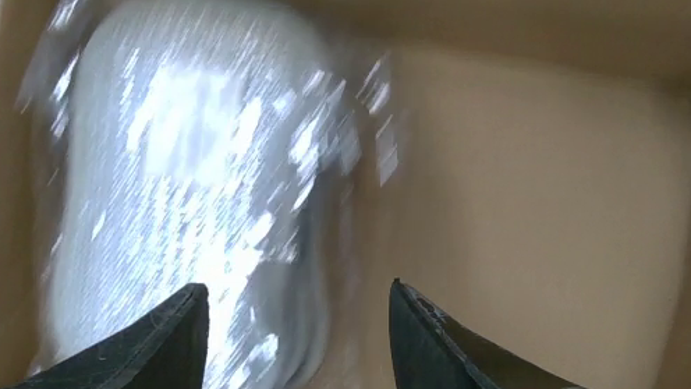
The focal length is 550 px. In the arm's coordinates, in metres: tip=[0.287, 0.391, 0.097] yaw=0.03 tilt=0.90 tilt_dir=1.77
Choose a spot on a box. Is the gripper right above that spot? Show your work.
Box: at (556, 21)
Where the gripper would land: (340, 273)
Gap right in the image ≈ 0.078 m
Gap up in the image ≈ 0.087 m
Image right, in the arm's axes = (cos(yaw), sin(yaw)) = (cos(0.03), sin(0.03)) = (1.000, 0.030)
Image up, in the arm's axes = (-sin(yaw), cos(yaw)) = (-0.030, 1.000)
Move = gap right × image right + gap up × image up = 0.078 × (1.000, 0.030) + 0.087 × (-0.030, 1.000) = (0.075, 0.089) m
Goal = tip + move = (0.287, 0.391) + (0.075, 0.089) = (0.362, 0.480) m
Distance to move = √(0.075² + 0.089²) = 0.116 m
Lined up (within 0.02 m)? 0.116 ≥ 0.02, so no
